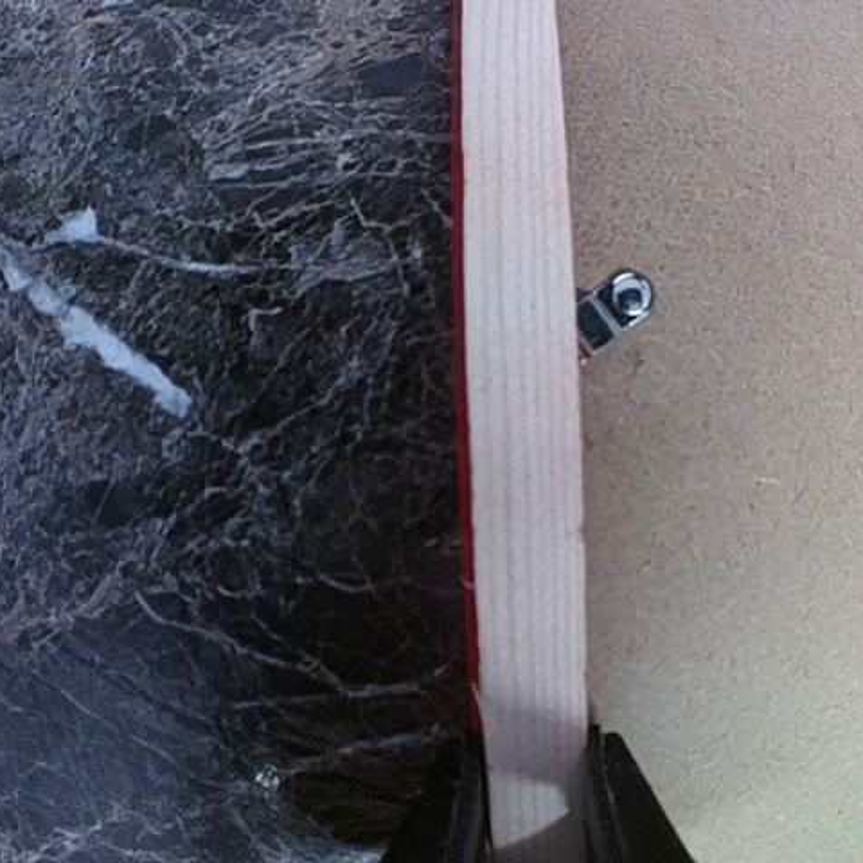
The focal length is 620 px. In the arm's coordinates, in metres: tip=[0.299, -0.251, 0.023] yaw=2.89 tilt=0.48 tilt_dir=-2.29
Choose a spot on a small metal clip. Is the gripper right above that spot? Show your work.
Small metal clip: at (621, 304)
Going straight down, the gripper lands at: (534, 760)
Gap right in the image ≈ 0.018 m
Gap up in the image ≈ 0.075 m
Image right, in the arm's axes = (cos(yaw), sin(yaw)) = (cos(2.89), sin(2.89)) = (-0.969, 0.249)
Image up, in the arm's axes = (-sin(yaw), cos(yaw)) = (-0.249, -0.969)
Move = gap right · image right + gap up · image up = 0.018 · (-0.969, 0.249) + 0.075 · (-0.249, -0.969) = (-0.036, -0.068) m
New position = tip + move = (0.299, -0.251) + (-0.036, -0.068) = (0.263, -0.319) m
Length of the move = √((-0.036)² + (-0.068)²) = 0.077 m
Lined up (within 0.02 m)? 0.077 ≥ 0.02, so no
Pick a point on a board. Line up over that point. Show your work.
Board: at (518, 367)
Going straight down, the gripper lands at: (534, 760)
Gap right in the image ≈ -0.002 m
Gap up in the image ≈ 0.064 m
Image right, in the arm's axes = (cos(yaw), sin(yaw)) = (cos(2.89), sin(2.89)) = (-0.969, 0.249)
Image up, in the arm's axes = (-sin(yaw), cos(yaw)) = (-0.249, -0.969)
Move = gap right · image right + gap up · image up = -0.002 · (-0.969, 0.249) + 0.064 · (-0.249, -0.969) = (-0.014, -0.063) m
New position = tip + move = (0.299, -0.251) + (-0.014, -0.063) = (0.285, -0.314) m
Length of the move = √((-0.014)² + (-0.063)²) = 0.065 m
Lined up to begin with (within 0.02 m)? 0.065 ≥ 0.02, so no
